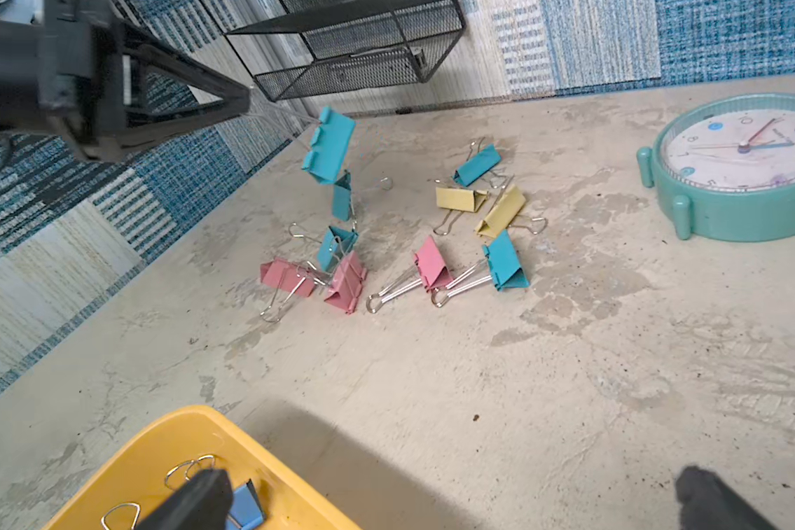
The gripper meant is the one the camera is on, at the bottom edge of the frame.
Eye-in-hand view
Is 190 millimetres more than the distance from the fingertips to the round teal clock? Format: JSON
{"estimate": false}
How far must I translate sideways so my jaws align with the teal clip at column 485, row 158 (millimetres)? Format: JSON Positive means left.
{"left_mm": -32}
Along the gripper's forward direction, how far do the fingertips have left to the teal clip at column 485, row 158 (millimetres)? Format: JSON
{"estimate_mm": 435}
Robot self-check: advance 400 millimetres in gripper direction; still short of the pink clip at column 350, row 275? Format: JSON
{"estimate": false}
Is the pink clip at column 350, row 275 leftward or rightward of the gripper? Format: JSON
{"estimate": "left"}
